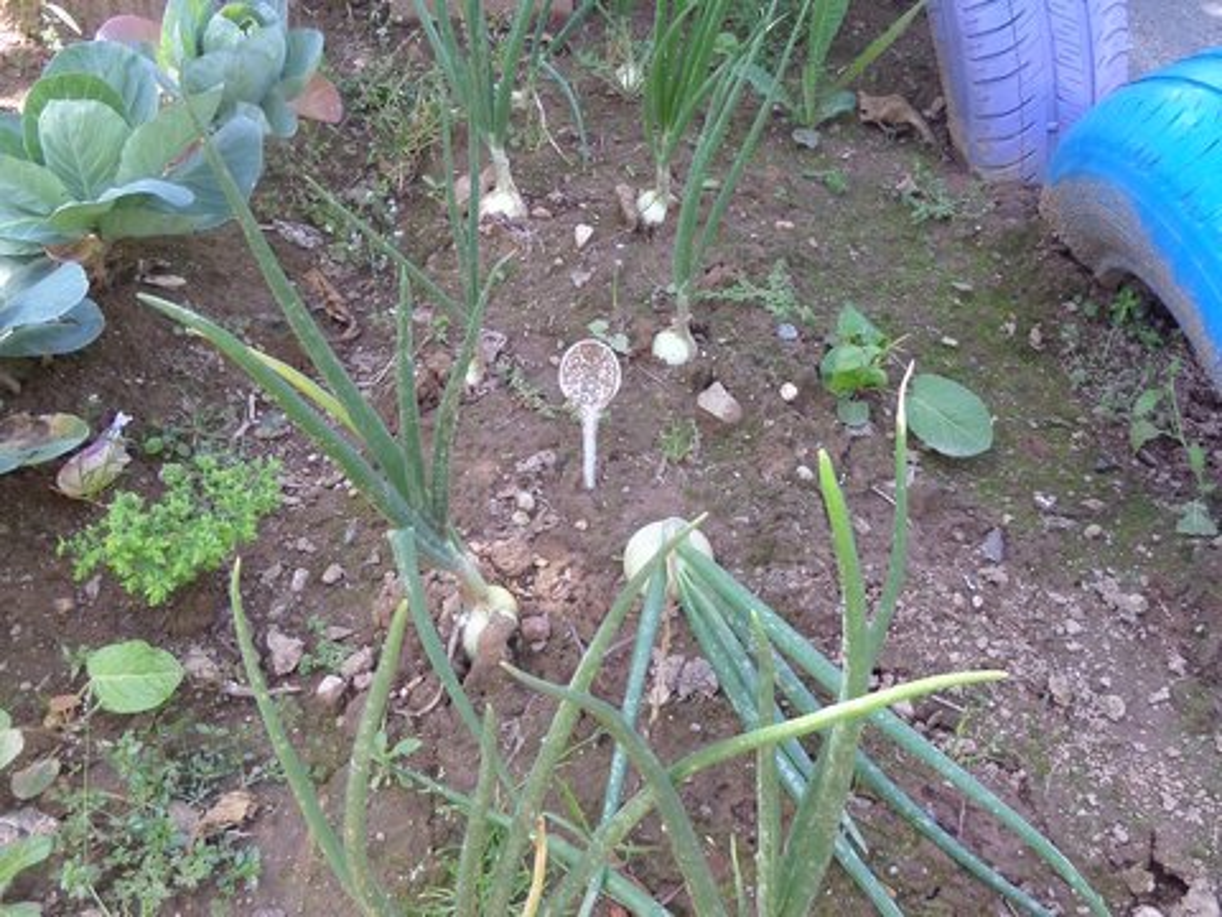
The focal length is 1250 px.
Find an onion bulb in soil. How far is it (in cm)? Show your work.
Location: (658, 541)
Edges: (625, 561), (706, 538)
Size in the image = √((706 - 625)² + (561 - 538)²) = 84 px
Physical size ≈ 6.0 cm
Depth = focal length · physical size / size in the image = 1250 · 6.0 / 84 = 89.3 cm
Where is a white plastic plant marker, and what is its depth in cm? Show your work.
Location: (589, 390)
Edges: (589, 340), (589, 487)
Size in the image = 487 - 340 = 147 px
Physical size ≈ 11.2 cm
Depth = focal length · physical size / size in the image = 1250 · 11.2 / 147 = 95.2 cm
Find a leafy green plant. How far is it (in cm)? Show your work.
Location: (179, 526)
Edges: (77, 574), (278, 472)
Size in the image = √((278 - 77)² + (574 - 472)²) = 225 px
Physical size ≈ 16.7 cm
Depth = focal length · physical size / size in the image = 1250 · 16.7 / 225 = 92.8 cm
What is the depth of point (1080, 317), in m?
1.232
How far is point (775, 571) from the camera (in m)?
0.958
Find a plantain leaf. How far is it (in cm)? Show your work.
Location: (133, 676)
Edges: (90, 676), (182, 676)
Size in the image = 182 - 90 = 92 px
Physical size ≈ 6.5 cm
Depth = focal length · physical size / size in the image = 1250 · 6.5 / 92 = 88.3 cm
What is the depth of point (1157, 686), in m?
0.936
